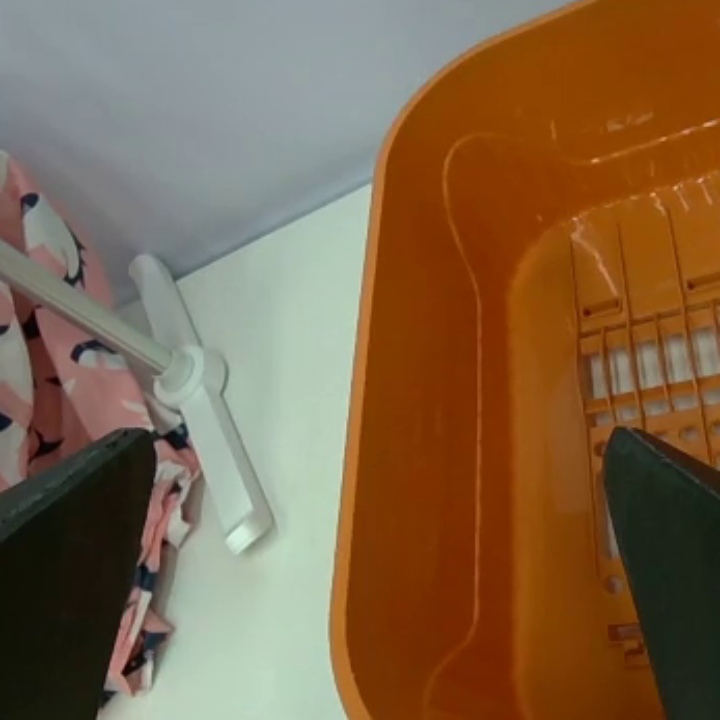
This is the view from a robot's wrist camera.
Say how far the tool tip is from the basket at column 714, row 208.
41.5 centimetres.
